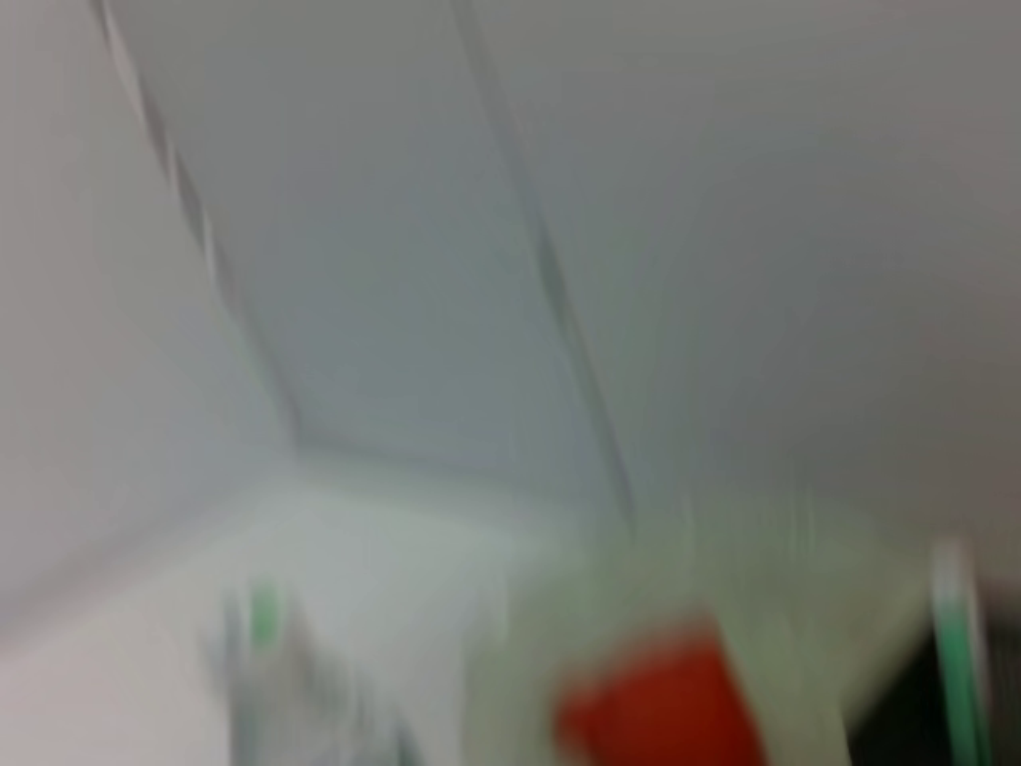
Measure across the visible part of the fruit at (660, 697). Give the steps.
True size ≈ 8.2 cm
Edges: (565, 697), (741, 697)
Size in the image = 741 - 565 = 176 px
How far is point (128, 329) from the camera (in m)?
0.805
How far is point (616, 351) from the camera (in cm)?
52.6
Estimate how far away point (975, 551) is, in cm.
42.7
